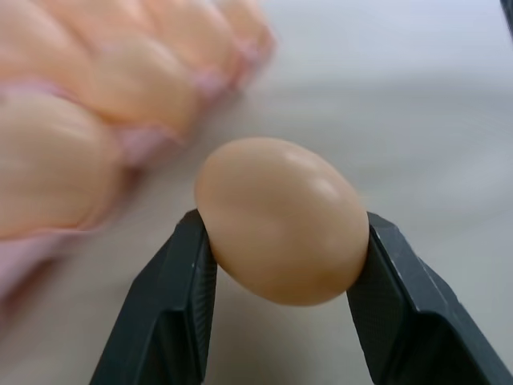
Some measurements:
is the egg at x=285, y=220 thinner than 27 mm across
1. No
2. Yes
1

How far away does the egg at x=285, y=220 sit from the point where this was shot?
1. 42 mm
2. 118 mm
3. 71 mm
3

